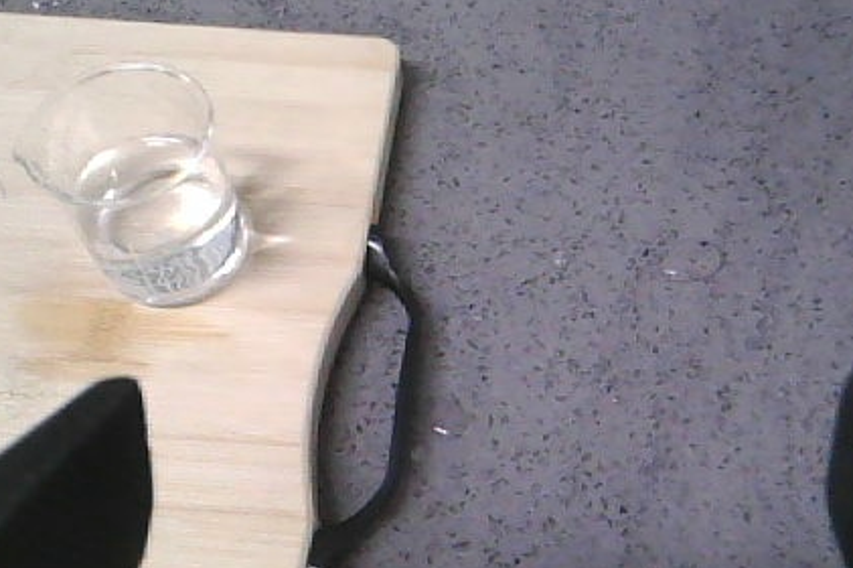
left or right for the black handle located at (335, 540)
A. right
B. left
B
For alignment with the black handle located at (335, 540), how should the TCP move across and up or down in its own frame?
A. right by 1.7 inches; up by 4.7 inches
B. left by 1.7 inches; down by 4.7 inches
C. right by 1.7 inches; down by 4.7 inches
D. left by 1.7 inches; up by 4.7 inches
B
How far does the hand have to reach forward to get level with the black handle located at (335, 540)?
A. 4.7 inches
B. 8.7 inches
A
